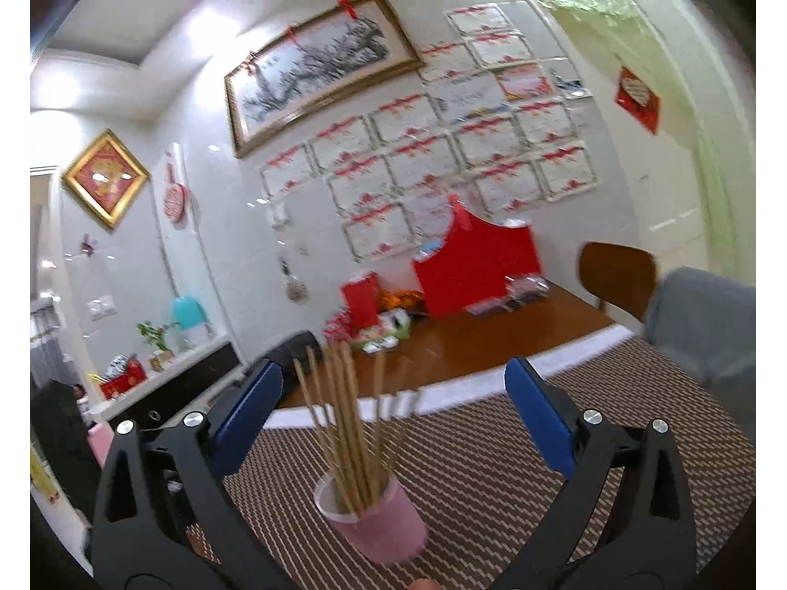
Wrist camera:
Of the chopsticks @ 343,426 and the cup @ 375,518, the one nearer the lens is the cup.
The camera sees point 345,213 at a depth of 111 cm.
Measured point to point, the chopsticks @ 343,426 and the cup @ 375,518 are 10 cm apart.
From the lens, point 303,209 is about 113 cm away.
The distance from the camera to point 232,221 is 121 cm.
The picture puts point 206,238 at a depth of 126 cm.
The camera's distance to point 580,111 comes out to 84 cm.
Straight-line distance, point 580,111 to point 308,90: 120 cm.
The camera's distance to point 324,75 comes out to 98 cm.
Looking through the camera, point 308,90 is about 100 cm away.
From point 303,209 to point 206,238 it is 64 cm.
